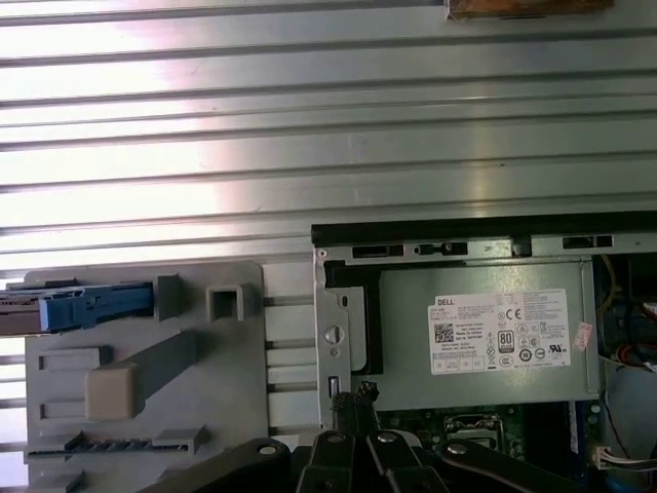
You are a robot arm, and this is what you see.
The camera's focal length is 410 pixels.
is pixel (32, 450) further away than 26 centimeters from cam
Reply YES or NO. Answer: YES
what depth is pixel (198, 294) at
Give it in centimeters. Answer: 37.0 centimeters from the camera.
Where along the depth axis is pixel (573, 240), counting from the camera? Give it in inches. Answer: Somewhere near 8.4 inches.
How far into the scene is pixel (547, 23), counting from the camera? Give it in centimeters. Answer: Estimated at 38.7 centimeters.
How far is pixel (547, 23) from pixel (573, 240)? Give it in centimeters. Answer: Around 28.8 centimeters, point to point.
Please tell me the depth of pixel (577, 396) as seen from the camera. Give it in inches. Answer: About 8.6 inches.
